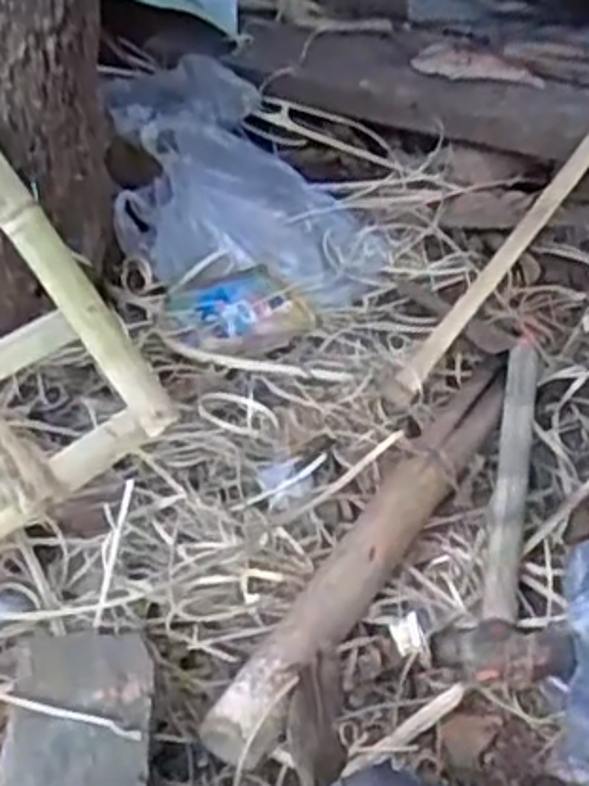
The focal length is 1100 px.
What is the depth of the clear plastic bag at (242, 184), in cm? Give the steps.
Edge pixels: (132, 76), (326, 308)
Actual size ≈ 30.0 cm
Apparent size = √((326 − 132)² + (308 − 76)²) = 302 px
Depth = focal length × actual size ÷ apparent size = 1100 × 30.0 ÷ 302 = 109.3 cm
